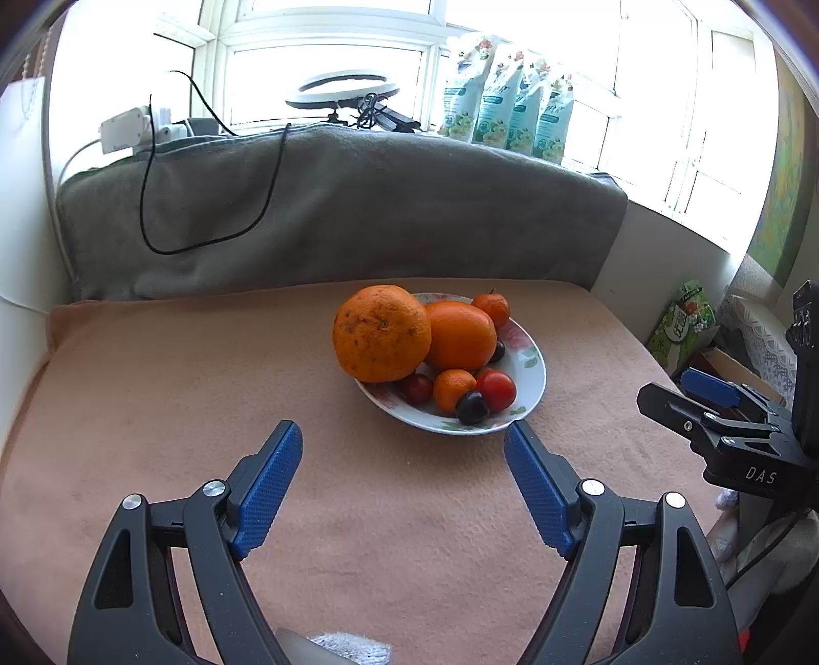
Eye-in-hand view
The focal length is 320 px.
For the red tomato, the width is 26 mm.
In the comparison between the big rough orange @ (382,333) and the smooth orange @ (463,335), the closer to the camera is the big rough orange.
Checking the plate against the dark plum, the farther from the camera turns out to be the plate.
